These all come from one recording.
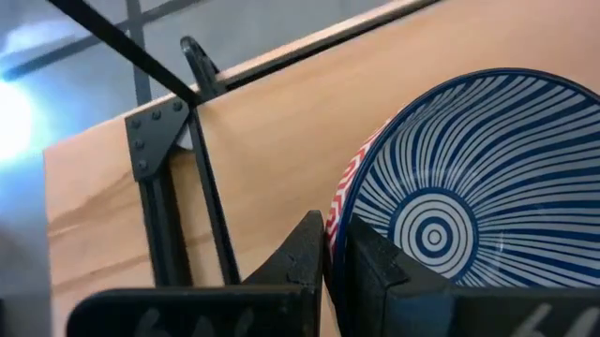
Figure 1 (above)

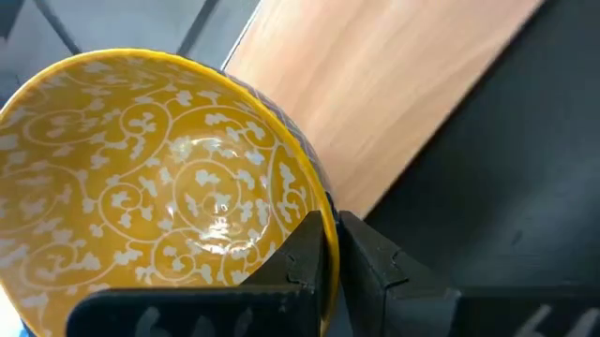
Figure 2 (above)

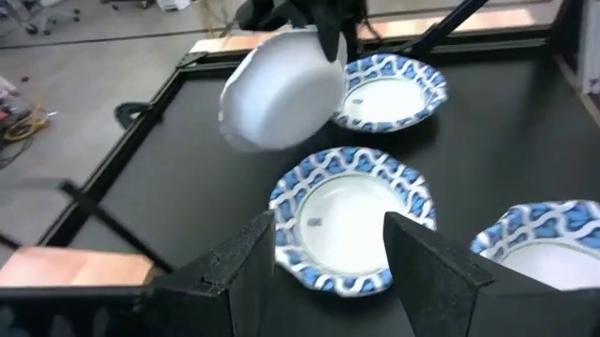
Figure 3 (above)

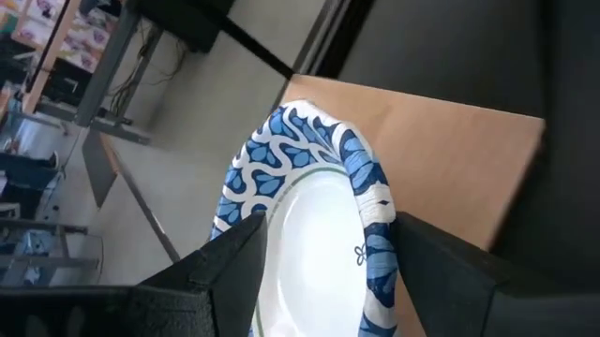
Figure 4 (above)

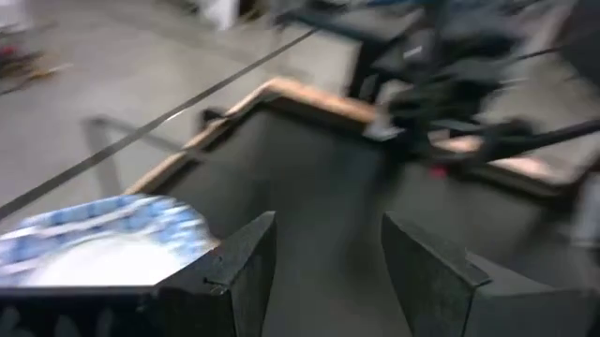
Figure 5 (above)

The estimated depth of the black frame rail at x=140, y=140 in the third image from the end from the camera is 571 millimetres.
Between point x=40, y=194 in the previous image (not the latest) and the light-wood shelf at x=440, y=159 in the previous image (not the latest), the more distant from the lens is point x=40, y=194 in the previous image (not the latest).
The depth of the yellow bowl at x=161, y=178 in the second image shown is 146 millimetres.
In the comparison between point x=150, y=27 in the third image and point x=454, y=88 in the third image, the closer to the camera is point x=454, y=88 in the third image.
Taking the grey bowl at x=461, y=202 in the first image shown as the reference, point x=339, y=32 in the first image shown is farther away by 109 millimetres.
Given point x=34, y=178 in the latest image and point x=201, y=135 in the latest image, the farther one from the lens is point x=34, y=178 in the latest image.
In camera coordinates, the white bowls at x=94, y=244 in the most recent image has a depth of 313 millimetres.
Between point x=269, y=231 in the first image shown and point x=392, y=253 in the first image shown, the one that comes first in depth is point x=392, y=253 in the first image shown.
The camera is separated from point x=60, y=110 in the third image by 2662 millimetres.
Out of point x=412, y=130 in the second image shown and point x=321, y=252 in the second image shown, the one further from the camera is point x=412, y=130 in the second image shown.
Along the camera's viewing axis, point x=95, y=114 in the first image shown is 1508 millimetres out.
